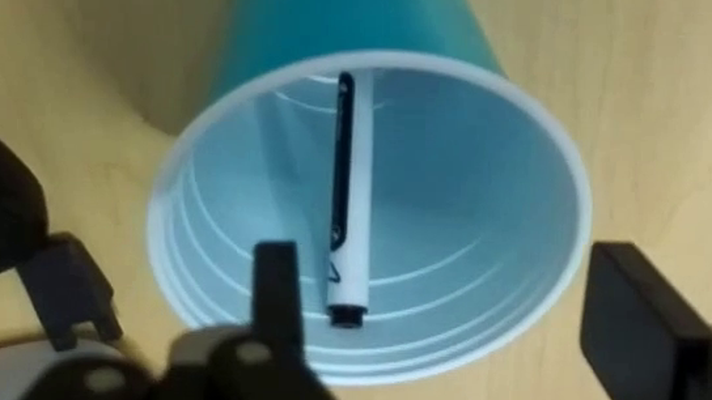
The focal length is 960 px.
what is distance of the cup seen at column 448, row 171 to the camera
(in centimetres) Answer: 26.4 cm, roughly.
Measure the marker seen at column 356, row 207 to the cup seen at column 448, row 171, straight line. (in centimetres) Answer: It's about 2.7 cm.
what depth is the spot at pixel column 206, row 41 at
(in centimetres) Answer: Around 31.0 cm.
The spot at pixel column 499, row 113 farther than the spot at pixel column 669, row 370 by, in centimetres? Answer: Close to 9.8 cm.
